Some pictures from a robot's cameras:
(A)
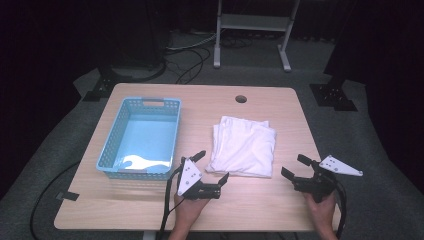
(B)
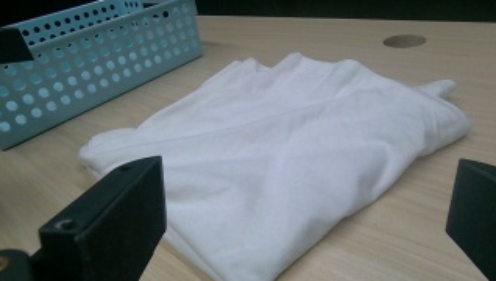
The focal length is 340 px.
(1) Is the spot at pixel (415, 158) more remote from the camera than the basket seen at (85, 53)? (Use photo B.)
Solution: no
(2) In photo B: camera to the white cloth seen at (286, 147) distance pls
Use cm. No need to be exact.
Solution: 23 cm
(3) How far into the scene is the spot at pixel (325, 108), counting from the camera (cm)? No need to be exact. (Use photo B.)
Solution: 25 cm
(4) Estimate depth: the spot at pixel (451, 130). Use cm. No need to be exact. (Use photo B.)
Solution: 21 cm
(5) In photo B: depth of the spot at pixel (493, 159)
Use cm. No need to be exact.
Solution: 20 cm
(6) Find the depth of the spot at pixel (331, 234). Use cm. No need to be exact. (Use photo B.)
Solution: 18 cm
